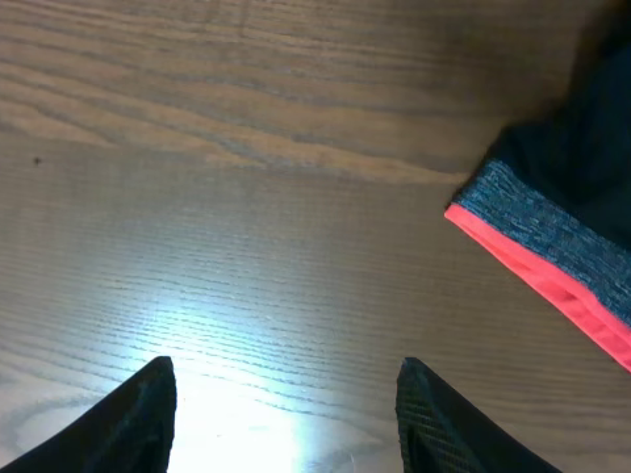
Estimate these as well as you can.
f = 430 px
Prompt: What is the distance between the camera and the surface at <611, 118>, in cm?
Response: 25.1 cm

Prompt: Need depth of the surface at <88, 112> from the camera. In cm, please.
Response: 28.3 cm

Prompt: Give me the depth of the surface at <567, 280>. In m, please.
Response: 0.281 m

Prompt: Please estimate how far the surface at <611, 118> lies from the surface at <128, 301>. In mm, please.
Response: 324 mm

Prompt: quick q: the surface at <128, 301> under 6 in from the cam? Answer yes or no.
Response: no

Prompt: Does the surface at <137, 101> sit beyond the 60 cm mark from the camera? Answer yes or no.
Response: no

